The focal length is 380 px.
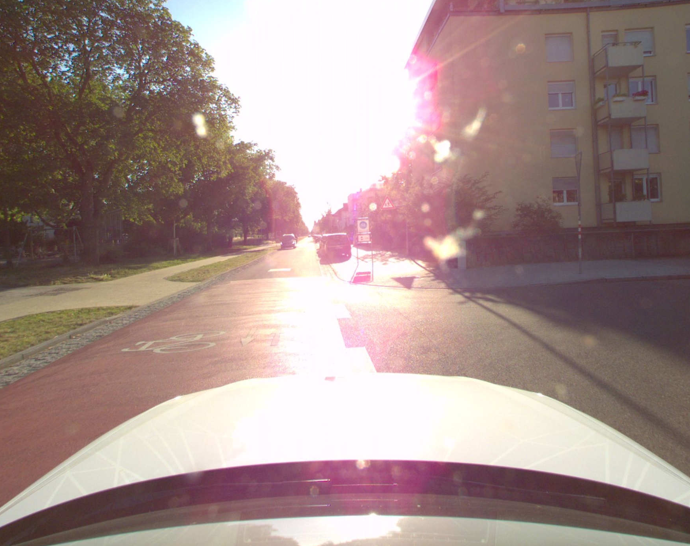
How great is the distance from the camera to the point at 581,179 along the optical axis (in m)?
21.2

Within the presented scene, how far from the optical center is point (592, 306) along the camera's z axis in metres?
7.06

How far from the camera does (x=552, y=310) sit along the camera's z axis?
6868mm

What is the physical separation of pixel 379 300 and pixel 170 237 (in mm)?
26256

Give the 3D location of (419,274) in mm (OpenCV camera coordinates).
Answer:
(2560, 17, 13159)

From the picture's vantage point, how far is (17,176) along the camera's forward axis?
1599 centimetres

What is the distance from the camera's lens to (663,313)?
613cm

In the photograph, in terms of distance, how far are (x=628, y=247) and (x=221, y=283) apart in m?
14.8

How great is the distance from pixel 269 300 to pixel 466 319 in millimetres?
4612

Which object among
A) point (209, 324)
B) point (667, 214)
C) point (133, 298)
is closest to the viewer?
point (209, 324)

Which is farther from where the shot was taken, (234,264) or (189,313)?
(234,264)

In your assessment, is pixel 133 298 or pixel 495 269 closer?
pixel 133 298

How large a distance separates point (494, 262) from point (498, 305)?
6.44m

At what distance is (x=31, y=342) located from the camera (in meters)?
6.22

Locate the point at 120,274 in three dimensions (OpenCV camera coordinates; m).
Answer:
(-9.62, 0.00, 16.66)

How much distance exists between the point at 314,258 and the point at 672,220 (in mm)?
21467

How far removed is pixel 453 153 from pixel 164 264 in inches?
700

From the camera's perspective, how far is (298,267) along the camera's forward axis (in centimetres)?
1963

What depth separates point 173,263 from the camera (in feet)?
74.7

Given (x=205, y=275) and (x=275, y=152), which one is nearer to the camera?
(x=205, y=275)

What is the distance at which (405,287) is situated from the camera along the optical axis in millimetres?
10842

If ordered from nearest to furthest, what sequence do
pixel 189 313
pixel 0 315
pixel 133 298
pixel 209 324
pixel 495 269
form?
pixel 209 324
pixel 189 313
pixel 0 315
pixel 133 298
pixel 495 269

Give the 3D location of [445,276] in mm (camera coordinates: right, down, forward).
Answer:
(3168, 91, 12210)
